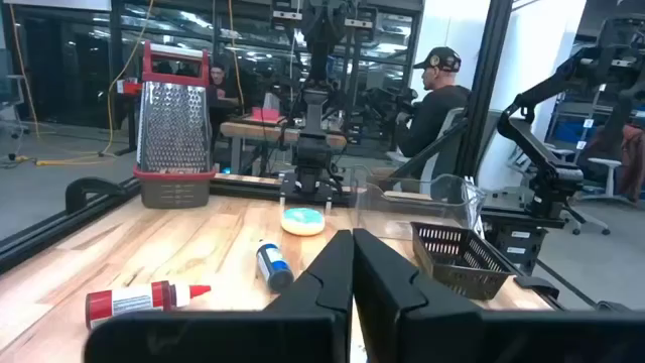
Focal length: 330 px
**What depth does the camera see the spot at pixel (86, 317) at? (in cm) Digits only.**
31.7

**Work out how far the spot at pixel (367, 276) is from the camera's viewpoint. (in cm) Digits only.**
8.0

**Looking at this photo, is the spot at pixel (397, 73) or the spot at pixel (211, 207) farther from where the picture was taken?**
spot at pixel (397, 73)

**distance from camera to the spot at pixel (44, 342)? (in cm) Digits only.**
30.4

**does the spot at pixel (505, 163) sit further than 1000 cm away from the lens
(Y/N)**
N

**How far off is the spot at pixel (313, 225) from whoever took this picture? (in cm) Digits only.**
59.9

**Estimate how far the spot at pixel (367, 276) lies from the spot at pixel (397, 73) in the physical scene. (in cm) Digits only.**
489.5

